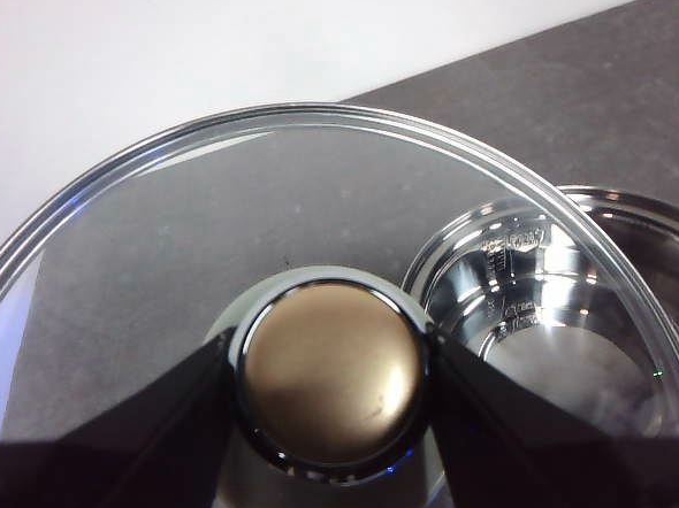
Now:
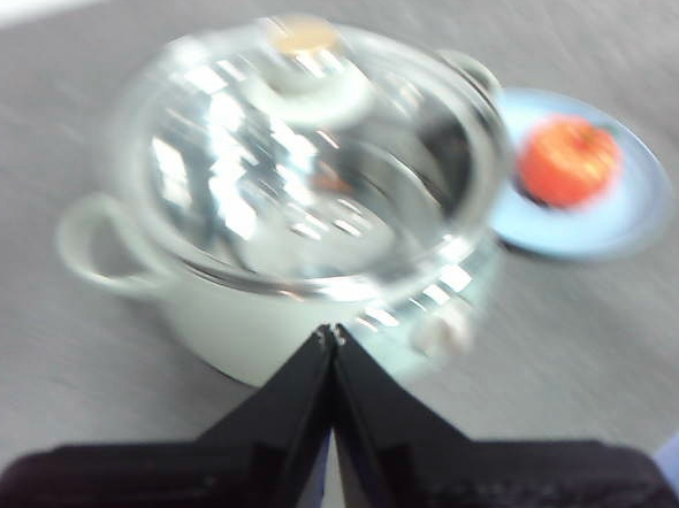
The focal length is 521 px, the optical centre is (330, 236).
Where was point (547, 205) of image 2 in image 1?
out of view
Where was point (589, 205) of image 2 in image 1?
out of view
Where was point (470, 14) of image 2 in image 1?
out of view
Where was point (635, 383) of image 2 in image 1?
out of view
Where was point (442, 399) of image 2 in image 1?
out of view
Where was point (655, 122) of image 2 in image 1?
out of view
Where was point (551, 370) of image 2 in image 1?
out of view
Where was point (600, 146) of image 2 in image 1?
out of view
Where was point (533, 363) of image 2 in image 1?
out of view
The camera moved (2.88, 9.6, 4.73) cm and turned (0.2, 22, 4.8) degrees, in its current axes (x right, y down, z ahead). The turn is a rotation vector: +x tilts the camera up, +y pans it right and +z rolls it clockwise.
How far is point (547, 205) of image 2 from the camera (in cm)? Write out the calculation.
Same point in image 1: out of view, so can't triangulate
Depth by eye ≈ 46.1 cm
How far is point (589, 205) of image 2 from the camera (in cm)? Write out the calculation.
Same point in image 1: out of view, so can't triangulate
Depth by eye ≈ 47.0 cm
